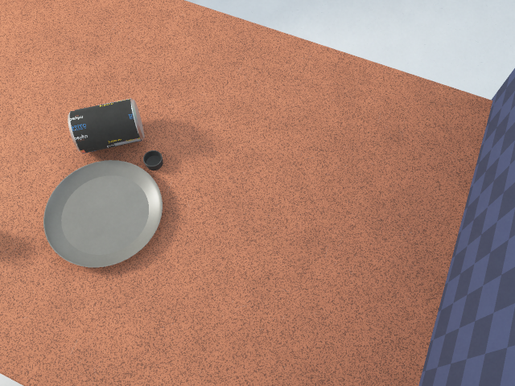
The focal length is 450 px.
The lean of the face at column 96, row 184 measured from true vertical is 90 deg.
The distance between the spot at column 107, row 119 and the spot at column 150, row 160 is 98 millimeters.
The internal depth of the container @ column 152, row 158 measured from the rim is 13 millimeters.
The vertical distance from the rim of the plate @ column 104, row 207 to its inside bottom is 11 millimeters.
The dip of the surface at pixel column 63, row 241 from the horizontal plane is 22 deg.
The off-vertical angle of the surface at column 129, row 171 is 65 deg.
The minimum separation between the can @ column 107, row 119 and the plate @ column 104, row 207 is 20 millimeters.
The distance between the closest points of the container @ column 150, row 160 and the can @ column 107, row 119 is 23 millimeters.
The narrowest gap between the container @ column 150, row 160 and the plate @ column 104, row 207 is 9 millimeters.
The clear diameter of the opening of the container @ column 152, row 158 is 29 millimeters.
